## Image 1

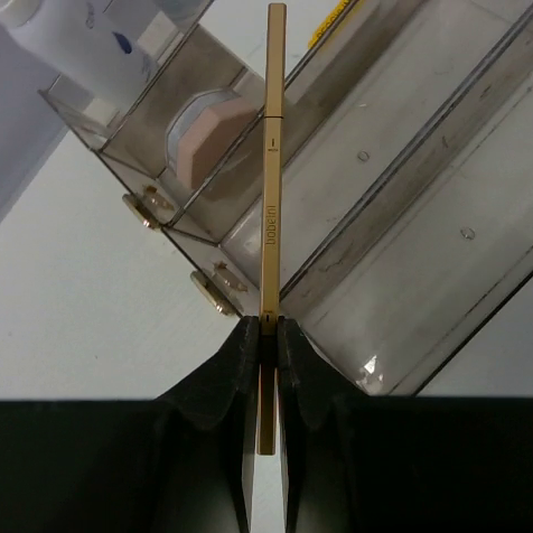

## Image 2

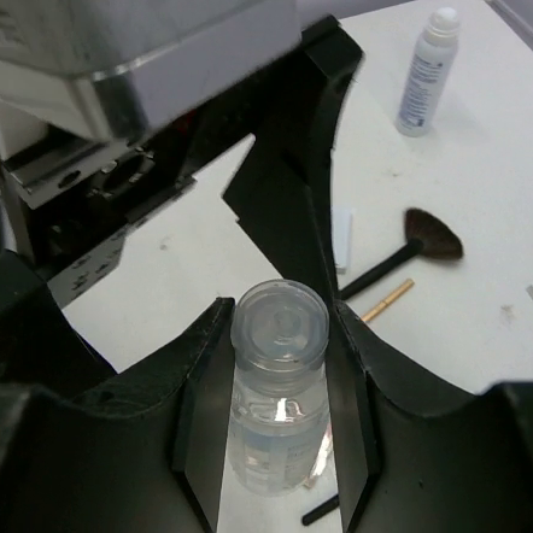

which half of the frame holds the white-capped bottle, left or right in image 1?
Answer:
left
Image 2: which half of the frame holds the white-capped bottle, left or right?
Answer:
right
